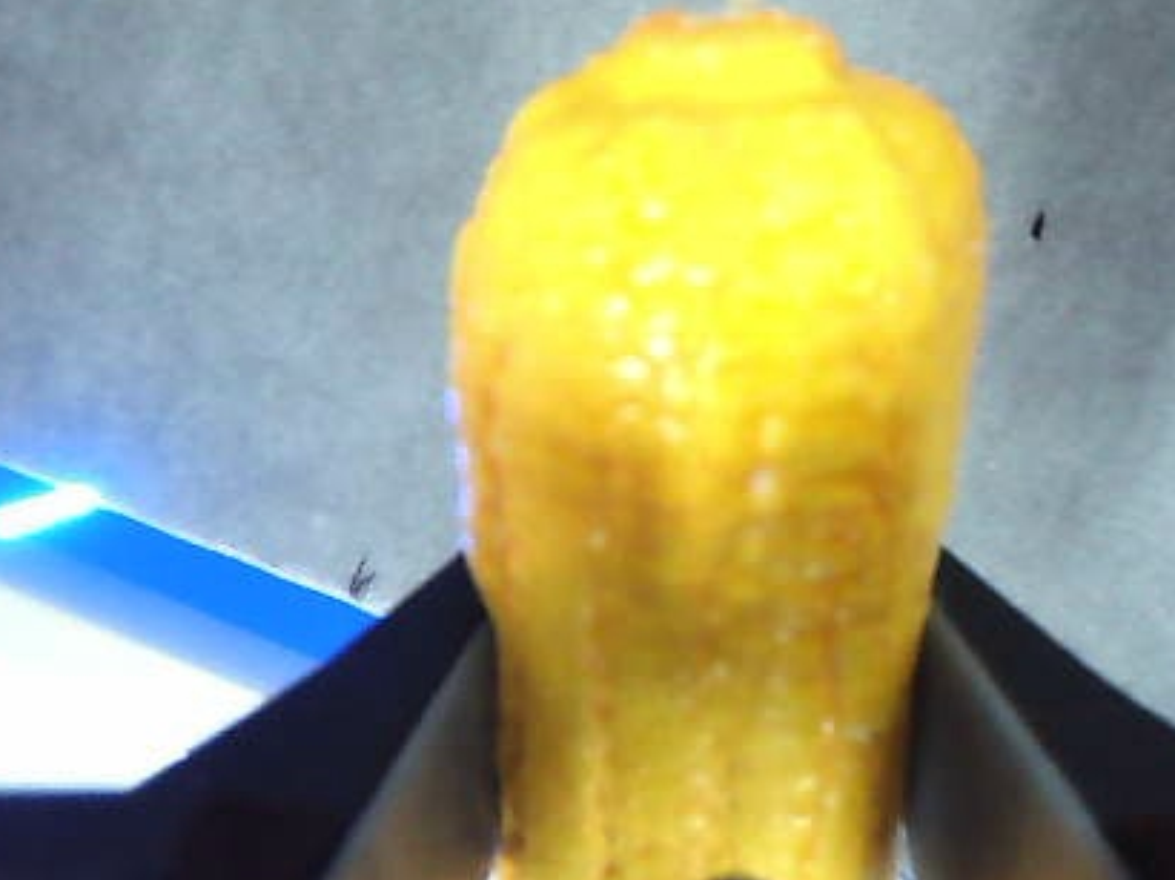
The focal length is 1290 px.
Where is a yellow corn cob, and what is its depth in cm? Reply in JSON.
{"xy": [717, 253], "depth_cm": 9.3}
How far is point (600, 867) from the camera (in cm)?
10.4
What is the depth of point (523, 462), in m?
0.098
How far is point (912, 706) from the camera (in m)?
0.113
